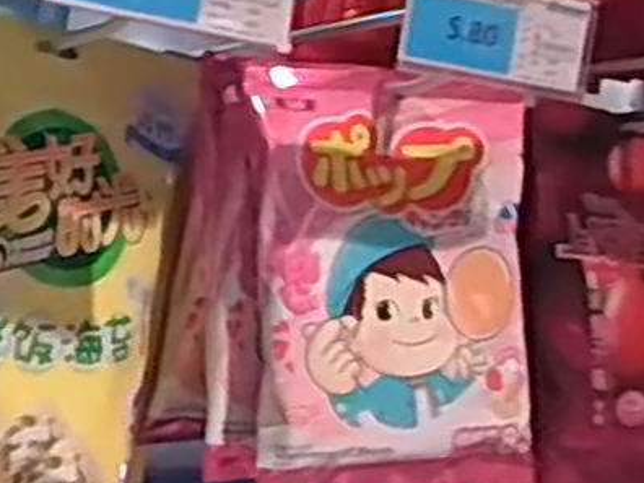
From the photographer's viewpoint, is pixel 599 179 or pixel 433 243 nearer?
pixel 433 243

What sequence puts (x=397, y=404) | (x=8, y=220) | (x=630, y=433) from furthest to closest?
(x=630, y=433), (x=397, y=404), (x=8, y=220)

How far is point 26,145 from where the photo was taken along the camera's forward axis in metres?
0.491

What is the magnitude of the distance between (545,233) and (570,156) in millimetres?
48

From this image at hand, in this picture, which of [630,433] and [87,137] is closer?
[87,137]

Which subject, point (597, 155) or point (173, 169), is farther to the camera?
point (597, 155)

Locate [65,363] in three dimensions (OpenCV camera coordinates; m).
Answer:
(-0.109, 0.052, 0.497)

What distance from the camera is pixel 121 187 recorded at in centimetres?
53.3

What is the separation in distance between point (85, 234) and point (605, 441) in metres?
0.281

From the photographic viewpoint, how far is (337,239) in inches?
20.57

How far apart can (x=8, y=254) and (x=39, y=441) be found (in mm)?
79

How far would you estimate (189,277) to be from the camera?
57.0cm

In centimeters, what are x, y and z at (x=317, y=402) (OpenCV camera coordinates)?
(-0.2, 6.9, 50.9)

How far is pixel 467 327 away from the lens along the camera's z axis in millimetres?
556

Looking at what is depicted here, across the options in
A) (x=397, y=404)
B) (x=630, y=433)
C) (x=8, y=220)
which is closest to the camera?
(x=8, y=220)

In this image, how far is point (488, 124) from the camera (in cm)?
57.7

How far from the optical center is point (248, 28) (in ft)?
1.429

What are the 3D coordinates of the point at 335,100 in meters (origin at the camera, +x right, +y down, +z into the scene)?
(0.006, -0.065, 0.545)

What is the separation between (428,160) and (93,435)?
20.0 centimetres

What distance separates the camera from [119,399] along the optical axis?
0.524 meters

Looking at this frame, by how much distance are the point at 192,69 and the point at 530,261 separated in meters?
0.190

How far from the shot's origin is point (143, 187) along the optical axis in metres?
0.549

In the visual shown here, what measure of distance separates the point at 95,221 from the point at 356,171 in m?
0.121
